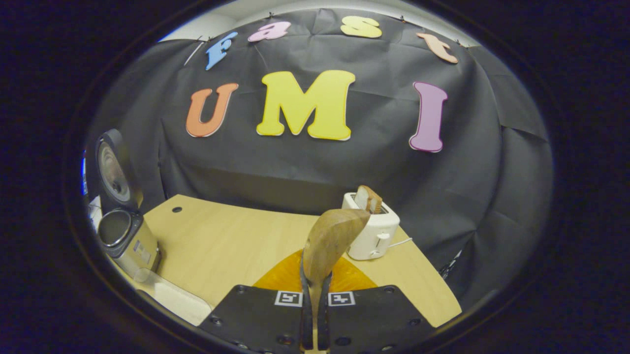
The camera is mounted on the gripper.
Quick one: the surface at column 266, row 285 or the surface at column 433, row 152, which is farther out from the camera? surface at column 433, row 152
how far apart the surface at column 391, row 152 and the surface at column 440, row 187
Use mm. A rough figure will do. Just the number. 292
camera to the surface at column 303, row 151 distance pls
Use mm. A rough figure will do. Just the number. 553
